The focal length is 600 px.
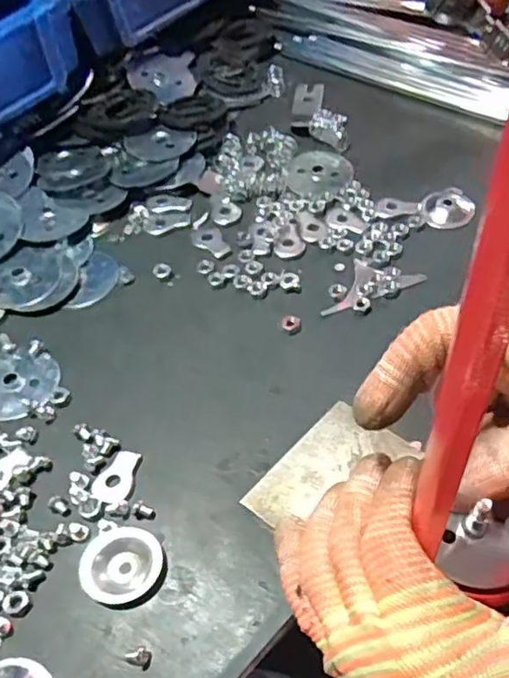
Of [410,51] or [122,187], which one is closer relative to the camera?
[122,187]

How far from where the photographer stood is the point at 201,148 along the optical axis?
454 millimetres

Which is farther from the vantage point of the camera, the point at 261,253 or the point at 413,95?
the point at 413,95

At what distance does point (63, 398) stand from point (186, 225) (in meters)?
0.141

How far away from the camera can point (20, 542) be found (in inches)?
11.14

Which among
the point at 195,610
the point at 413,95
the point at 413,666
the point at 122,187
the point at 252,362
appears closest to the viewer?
the point at 413,666

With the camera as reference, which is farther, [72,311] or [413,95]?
[413,95]

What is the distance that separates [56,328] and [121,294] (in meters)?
0.041

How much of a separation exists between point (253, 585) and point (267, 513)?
0.033m

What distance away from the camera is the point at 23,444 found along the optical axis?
0.319m

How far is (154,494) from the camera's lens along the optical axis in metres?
0.290

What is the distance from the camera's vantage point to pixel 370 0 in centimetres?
56.3

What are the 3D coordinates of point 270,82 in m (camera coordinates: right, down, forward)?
(0.019, -0.181, 0.501)

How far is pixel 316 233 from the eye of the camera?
396 mm

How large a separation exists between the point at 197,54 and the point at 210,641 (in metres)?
0.450

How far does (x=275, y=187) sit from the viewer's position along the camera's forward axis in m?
0.424

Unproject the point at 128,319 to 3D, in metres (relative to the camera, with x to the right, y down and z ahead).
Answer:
(-0.068, -0.006, 0.372)

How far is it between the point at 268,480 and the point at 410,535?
10.2 centimetres

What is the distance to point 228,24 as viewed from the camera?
1.792 ft

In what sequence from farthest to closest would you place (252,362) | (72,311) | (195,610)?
(72,311) → (252,362) → (195,610)

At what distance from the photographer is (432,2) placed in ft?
1.479

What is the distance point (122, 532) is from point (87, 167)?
0.883 feet

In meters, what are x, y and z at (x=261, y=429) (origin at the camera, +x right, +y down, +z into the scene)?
(0.005, 0.049, 0.309)
